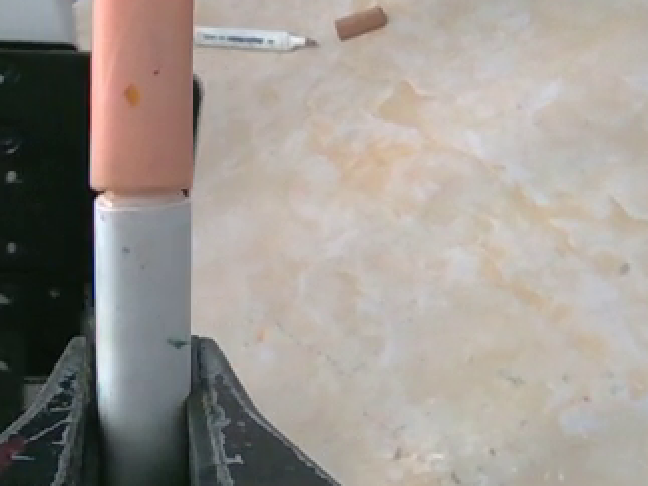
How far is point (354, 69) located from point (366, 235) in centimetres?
13.5

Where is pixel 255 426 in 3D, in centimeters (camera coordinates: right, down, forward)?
(-0.8, 2.2, 10.3)

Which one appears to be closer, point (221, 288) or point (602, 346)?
point (602, 346)

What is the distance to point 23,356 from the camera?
18.7cm

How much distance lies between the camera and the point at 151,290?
0.346 ft

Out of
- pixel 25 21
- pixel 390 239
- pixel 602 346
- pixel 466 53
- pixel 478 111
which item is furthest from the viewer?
pixel 466 53

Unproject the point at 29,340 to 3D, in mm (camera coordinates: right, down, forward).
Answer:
(-66, 22, 186)

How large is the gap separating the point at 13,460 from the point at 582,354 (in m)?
0.32

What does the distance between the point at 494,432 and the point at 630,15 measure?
0.25 m

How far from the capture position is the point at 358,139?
1.659ft

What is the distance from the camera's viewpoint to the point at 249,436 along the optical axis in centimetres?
10.0

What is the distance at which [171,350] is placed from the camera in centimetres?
10.8

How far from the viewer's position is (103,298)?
10.6 cm

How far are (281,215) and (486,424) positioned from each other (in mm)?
172

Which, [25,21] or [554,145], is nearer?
[25,21]

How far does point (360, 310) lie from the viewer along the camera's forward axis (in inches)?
16.98

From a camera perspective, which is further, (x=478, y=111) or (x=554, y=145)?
(x=478, y=111)

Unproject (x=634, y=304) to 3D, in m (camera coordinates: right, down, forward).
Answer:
(0.126, 0.025, 0.385)

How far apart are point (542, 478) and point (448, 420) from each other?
4.5 cm

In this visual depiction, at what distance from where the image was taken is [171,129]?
10.2cm

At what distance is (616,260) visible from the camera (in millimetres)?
401

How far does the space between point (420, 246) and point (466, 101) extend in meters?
0.10

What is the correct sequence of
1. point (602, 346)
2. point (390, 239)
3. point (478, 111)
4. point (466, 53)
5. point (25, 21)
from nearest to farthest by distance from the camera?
point (25, 21) → point (602, 346) → point (390, 239) → point (478, 111) → point (466, 53)
